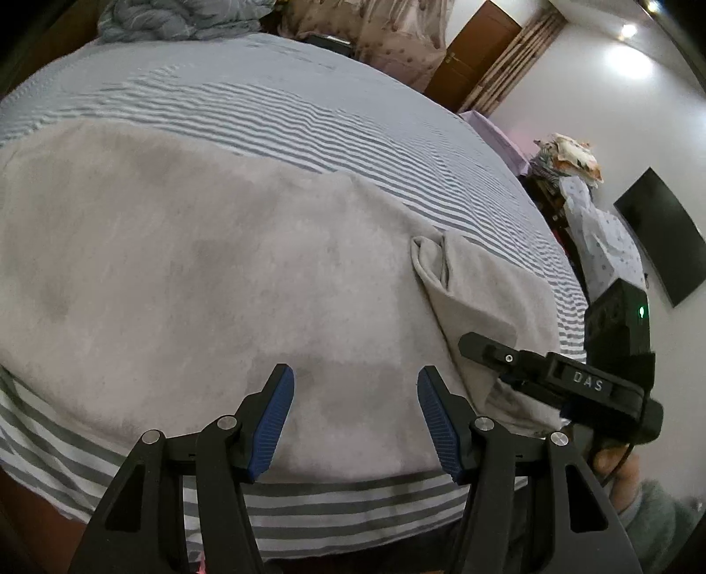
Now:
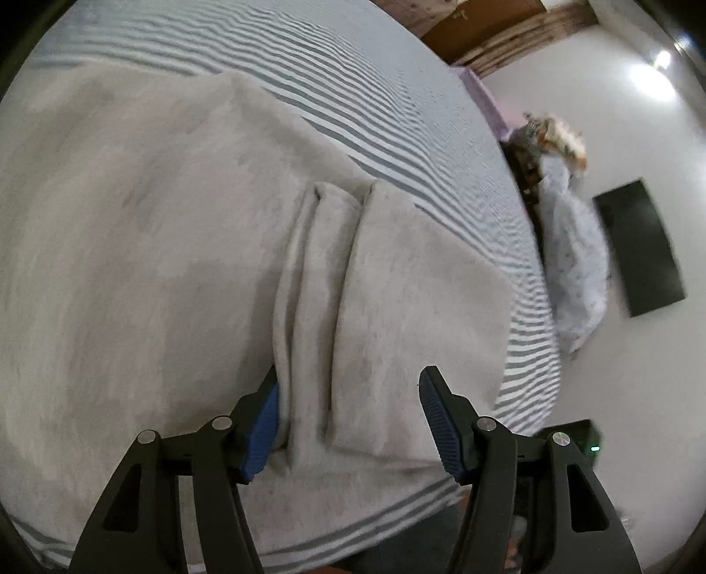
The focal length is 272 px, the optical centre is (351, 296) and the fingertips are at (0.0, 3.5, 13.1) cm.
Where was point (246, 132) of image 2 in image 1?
[368, 211]
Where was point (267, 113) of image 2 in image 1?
[381, 200]
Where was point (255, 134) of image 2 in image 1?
[373, 213]
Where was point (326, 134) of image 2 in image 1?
[410, 209]
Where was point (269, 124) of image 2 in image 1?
[383, 207]
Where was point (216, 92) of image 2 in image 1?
[345, 187]
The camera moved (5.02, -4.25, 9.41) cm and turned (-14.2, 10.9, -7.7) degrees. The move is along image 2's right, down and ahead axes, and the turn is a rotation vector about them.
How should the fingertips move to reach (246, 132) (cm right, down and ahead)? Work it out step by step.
In image 1: (368, 211)
Lens distortion: too large to triangulate
Depth by eye: about 13.3 cm
Right of the camera: about -6.3 cm
Down from the camera: about -9.9 cm
Offset = (right, down, depth) - fingertips = (-6.3, -9.9, 13.3) - (0.0, 3.5, 13.1) = (-6.3, -13.4, 0.2) cm
If I closed now, would that point be between the fingertips? no
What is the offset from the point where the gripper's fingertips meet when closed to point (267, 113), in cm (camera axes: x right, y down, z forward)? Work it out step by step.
In image 1: (381, 200)
Lens distortion: too large to triangulate
Depth by eye: about 13.7 cm
Right of the camera: about -5.3 cm
Down from the camera: about -11.5 cm
Offset = (right, down, depth) - fingertips = (-5.3, -11.5, 13.7) - (0.0, 3.5, 13.1) = (-5.3, -15.0, 0.6) cm
If I closed now, would that point be between the fingertips? no
